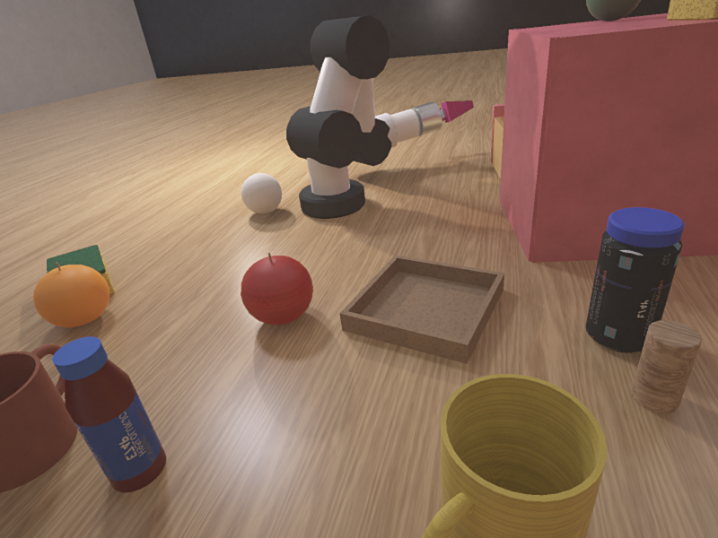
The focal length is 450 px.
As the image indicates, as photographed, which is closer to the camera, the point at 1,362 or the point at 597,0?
the point at 1,362

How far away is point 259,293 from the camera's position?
0.480 metres

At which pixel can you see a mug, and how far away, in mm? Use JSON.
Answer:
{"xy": [30, 418], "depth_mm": 357}

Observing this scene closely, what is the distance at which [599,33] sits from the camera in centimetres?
45.3

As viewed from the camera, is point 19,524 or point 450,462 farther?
point 19,524

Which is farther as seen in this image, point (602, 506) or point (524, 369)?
point (524, 369)

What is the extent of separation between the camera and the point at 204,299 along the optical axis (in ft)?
1.934

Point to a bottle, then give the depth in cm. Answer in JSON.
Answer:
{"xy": [109, 415], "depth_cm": 31.4}

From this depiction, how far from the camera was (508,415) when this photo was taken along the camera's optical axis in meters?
0.279

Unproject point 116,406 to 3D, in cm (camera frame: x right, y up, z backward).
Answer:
(-17.1, -9.7, -31.6)

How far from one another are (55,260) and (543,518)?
70.2 cm

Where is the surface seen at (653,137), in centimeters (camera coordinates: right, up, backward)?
(32.8, 14.6, -49.7)

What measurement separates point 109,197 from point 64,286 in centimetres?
58.4

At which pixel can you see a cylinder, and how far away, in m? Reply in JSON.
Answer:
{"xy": [665, 366], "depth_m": 0.341}

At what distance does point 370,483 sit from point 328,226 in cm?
48.8

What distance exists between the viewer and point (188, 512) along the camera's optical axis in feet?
1.079

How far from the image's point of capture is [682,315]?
46.6cm

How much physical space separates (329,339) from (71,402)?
0.812 ft

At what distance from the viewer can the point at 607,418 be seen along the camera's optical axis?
36.4 centimetres

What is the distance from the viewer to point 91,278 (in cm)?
54.5

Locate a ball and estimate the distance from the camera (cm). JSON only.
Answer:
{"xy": [261, 193], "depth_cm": 79.1}
